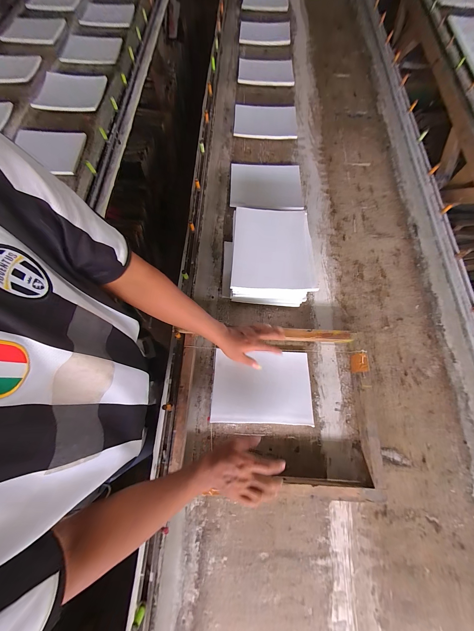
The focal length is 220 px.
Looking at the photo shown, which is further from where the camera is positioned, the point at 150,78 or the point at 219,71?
the point at 150,78

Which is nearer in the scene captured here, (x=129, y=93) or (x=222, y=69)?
(x=129, y=93)

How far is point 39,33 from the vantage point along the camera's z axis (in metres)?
1.033

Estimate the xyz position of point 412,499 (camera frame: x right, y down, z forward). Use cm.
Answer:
(42.1, 44.1, 53.4)

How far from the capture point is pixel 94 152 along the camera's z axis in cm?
83.9

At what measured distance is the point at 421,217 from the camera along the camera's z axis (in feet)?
2.611

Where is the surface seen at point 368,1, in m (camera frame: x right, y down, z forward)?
(0.652, -1.553, 1.101)

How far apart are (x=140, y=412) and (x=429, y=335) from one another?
2.676 ft

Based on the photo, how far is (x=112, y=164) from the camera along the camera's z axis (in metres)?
0.838

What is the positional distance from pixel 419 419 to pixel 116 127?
1415 millimetres

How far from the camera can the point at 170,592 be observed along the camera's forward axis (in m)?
0.474

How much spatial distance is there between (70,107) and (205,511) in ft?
4.831

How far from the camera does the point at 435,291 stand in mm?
716

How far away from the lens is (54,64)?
38.48 inches

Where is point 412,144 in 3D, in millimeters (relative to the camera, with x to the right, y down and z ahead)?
(701, -686, 892)

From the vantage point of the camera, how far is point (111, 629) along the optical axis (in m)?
0.835

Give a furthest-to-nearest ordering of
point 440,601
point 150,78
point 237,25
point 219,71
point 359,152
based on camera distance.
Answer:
point 150,78 → point 237,25 → point 219,71 → point 359,152 → point 440,601

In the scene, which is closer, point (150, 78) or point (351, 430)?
point (351, 430)

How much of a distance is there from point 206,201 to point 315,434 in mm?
839

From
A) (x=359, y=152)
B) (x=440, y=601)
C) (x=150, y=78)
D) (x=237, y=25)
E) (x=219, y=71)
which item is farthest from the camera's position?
(x=150, y=78)

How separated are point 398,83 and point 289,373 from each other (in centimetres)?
139.5

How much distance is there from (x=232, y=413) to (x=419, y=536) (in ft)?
1.644

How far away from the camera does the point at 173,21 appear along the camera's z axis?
1.609 m
